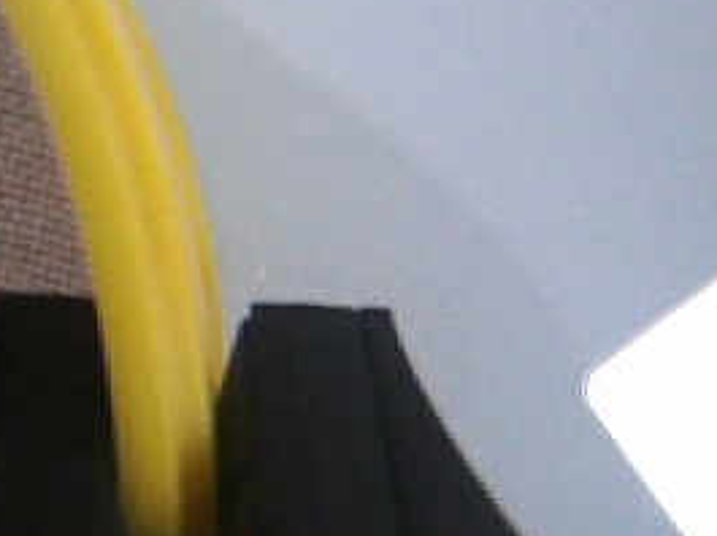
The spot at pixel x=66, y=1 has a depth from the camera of 0.096 metres.
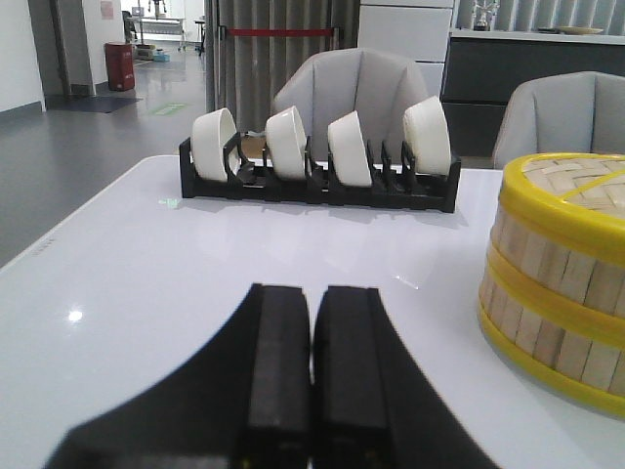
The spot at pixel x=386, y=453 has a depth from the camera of 0.080 metres.
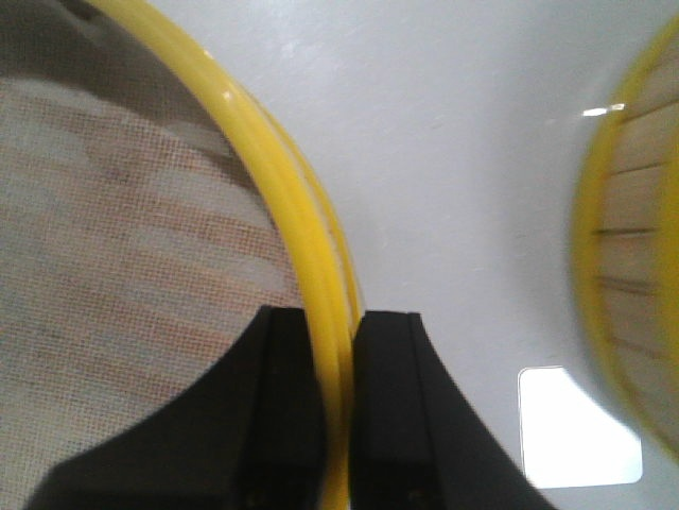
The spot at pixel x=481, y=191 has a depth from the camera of 0.195 metres.
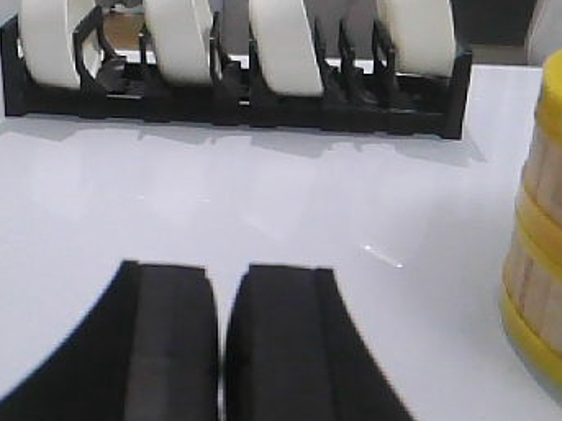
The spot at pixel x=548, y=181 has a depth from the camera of 0.413 metres.
